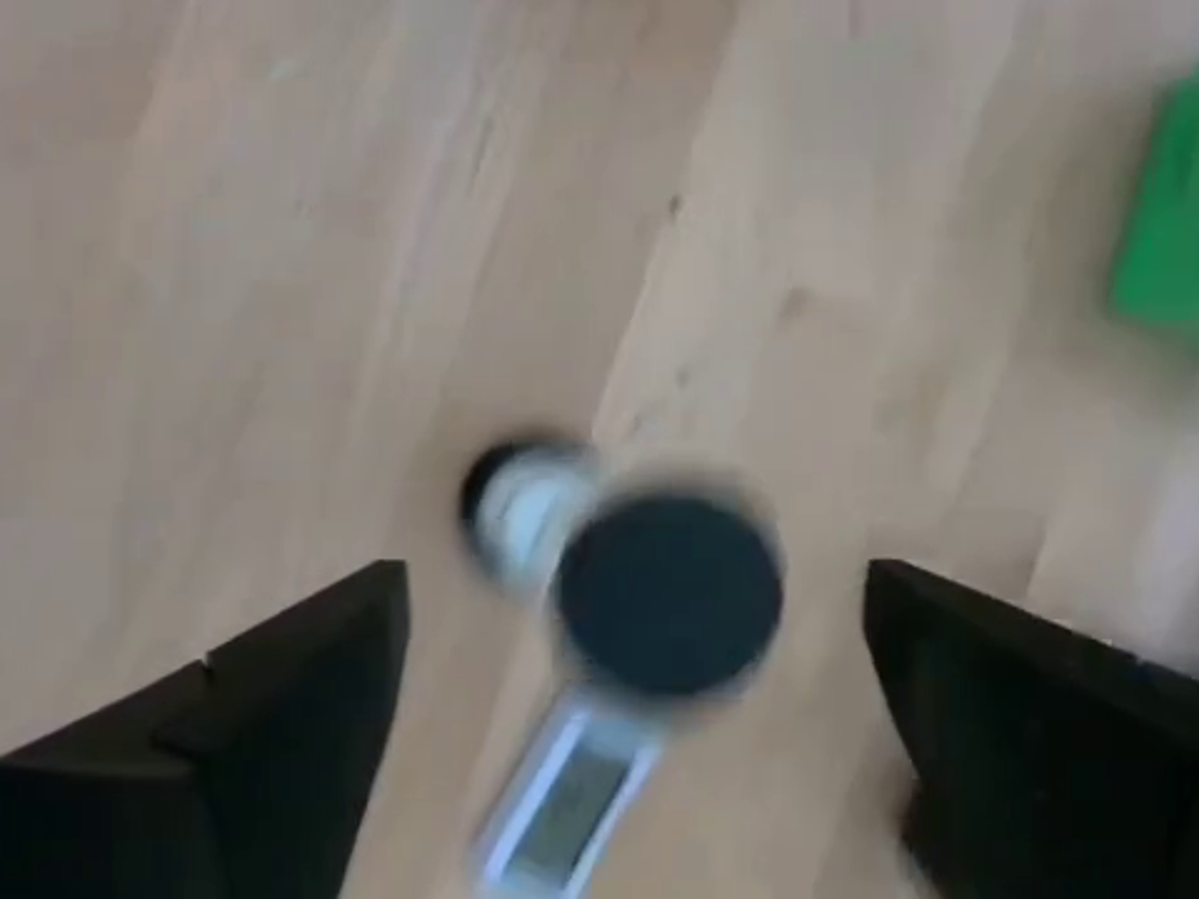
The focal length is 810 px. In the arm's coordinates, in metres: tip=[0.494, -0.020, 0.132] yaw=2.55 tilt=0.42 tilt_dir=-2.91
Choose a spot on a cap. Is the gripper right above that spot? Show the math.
Cap: pixel (670, 593)
Where the gripper would land: (460, 493)
Error right in the picture: about 0.021 m
Error up in the picture: about -0.009 m
Picture right, in the arm's axes = (cos(yaw), sin(yaw)) = (cos(2.55), sin(2.55)) = (-0.830, 0.558)
Picture up, in the arm's axes = (-sin(yaw), cos(yaw)) = (-0.558, -0.830)
Move = error right * picture right + error up * picture up = 0.021 * (-0.830, 0.558) + (-0.009) * (-0.558, -0.830) = (-0.012, 0.019) m
New position = tip + move = (0.494, -0.020) + (-0.012, 0.019) = (0.482, -0.001) m
Distance to move = sqrt((-0.012)^2 + 0.019^2) = 0.022 m
Lined up (within 0.02 m)? 0.022 >= 0.02, so no
